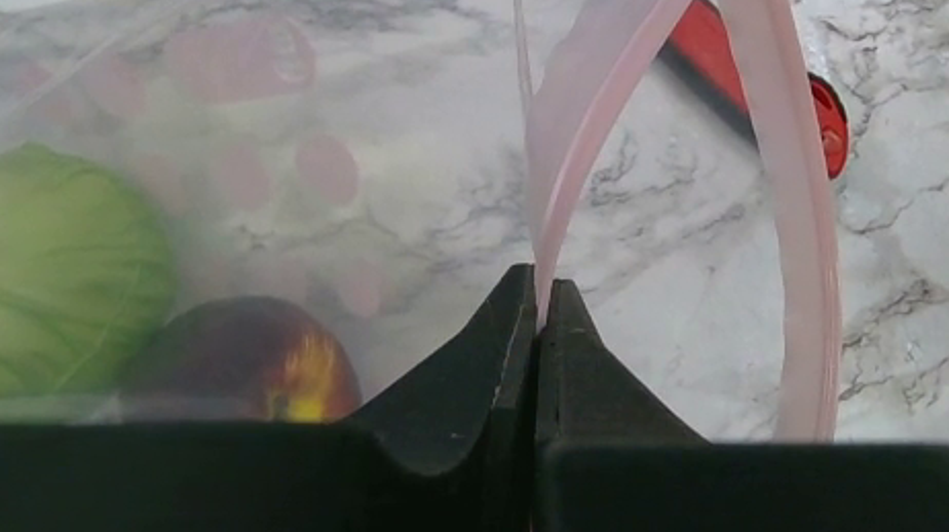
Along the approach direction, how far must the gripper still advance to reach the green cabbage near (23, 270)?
The axial distance from the jaws to the green cabbage near (23, 270) is 7.9 centimeters.

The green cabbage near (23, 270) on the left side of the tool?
Yes

